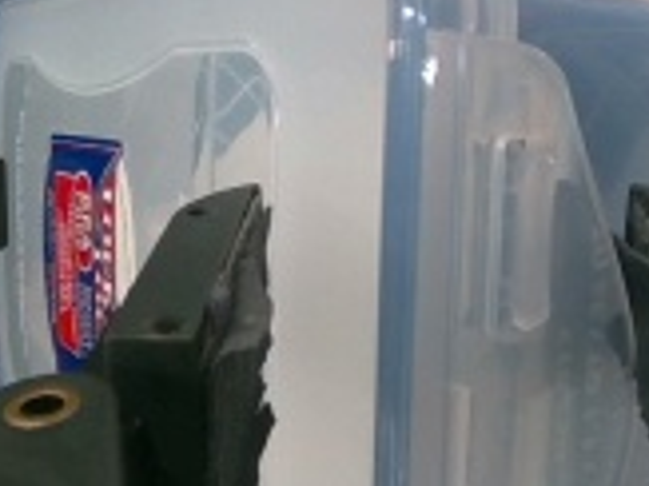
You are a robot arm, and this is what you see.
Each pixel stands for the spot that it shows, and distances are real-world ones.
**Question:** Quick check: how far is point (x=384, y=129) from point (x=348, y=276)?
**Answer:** 0.6 inches

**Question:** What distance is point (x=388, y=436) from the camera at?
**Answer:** 3.3 inches

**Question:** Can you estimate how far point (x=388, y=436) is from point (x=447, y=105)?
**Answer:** 1.3 inches

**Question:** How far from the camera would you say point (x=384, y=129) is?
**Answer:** 3.4 inches

